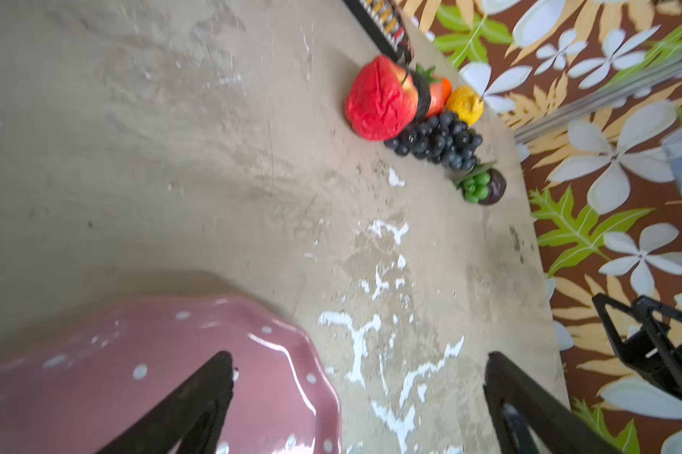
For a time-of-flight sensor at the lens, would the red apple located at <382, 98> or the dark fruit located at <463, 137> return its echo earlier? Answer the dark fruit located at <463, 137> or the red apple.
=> the red apple
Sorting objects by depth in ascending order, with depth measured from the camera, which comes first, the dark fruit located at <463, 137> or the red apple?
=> the red apple
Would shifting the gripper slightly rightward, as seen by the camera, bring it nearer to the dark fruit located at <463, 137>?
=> yes
